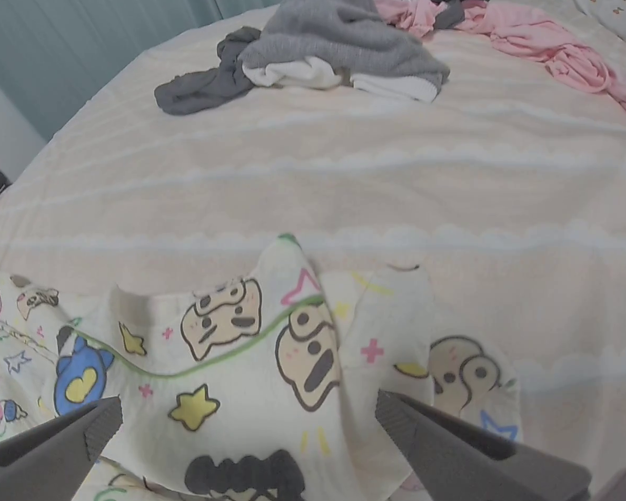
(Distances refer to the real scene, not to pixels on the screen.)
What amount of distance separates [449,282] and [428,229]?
0.035 meters

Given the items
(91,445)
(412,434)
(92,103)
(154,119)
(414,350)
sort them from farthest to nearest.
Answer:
(92,103) → (154,119) → (414,350) → (412,434) → (91,445)

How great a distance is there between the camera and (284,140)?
24.0cm

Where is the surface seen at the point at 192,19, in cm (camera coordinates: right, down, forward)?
(-52.4, -117.7, 103.4)

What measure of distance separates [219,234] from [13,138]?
7.680 ft

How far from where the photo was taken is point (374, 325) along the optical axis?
0.382ft

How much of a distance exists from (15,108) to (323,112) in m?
2.411

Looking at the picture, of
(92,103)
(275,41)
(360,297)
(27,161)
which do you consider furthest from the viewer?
(27,161)

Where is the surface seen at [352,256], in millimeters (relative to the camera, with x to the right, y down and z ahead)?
(23, 3, 158)

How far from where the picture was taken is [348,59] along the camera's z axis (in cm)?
24.9

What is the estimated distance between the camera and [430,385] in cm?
9.6

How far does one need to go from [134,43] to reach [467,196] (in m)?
1.754

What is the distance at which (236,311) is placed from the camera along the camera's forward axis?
13.5 centimetres

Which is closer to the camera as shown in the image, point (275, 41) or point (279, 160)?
point (279, 160)

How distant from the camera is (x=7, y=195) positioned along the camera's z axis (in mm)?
372

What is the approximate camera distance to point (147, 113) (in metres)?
0.367

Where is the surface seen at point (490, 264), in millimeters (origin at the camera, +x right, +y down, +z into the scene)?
(99, 7, 143)

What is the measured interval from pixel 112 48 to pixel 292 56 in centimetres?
161.9

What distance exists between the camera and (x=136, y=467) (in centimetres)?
8.1

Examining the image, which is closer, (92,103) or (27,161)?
(92,103)

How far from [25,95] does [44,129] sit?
319mm

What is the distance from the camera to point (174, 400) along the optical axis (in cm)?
10.6

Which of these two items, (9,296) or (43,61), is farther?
(43,61)
